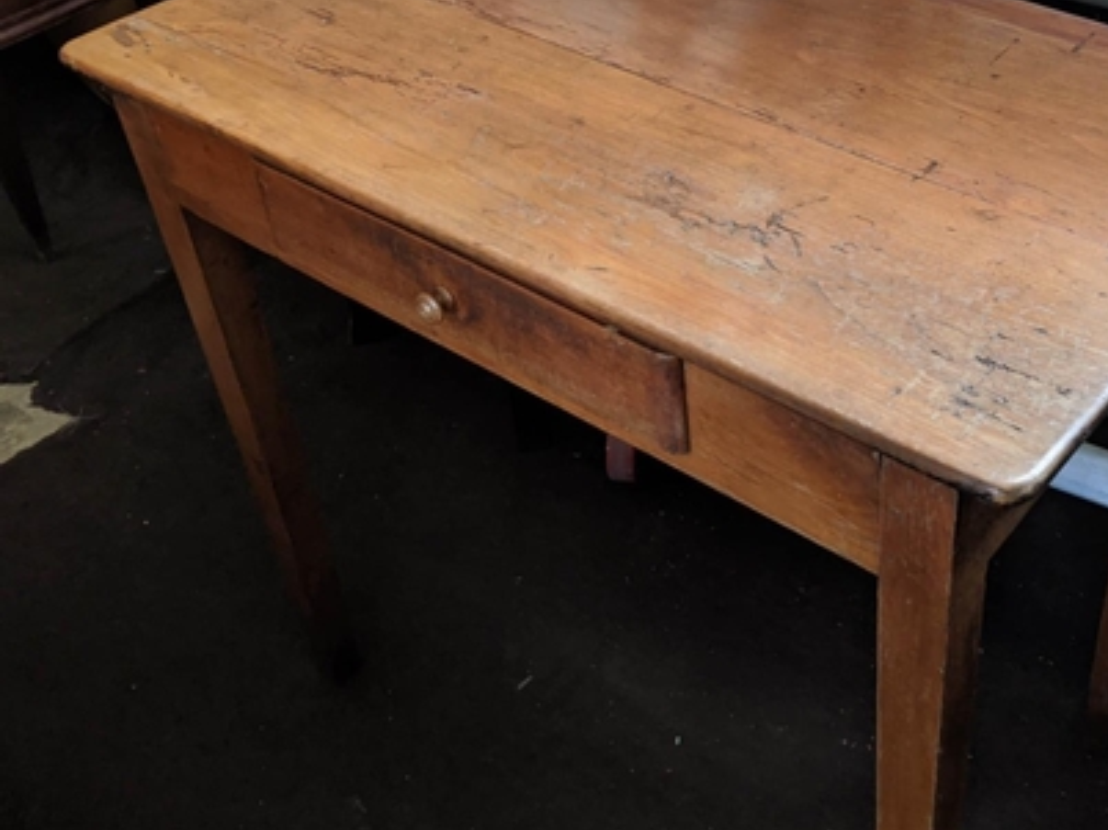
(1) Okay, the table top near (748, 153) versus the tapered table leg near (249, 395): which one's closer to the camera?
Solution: the table top
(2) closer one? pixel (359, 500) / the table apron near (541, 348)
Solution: the table apron near (541, 348)
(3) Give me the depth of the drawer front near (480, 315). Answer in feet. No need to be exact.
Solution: 6 feet
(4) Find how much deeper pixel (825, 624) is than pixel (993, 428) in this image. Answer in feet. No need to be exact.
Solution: 3 feet
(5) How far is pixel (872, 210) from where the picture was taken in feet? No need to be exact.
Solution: 5 feet
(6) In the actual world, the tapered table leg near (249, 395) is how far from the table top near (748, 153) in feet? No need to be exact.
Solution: 2 feet
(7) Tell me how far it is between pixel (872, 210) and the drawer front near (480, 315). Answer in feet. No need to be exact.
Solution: 1 foot
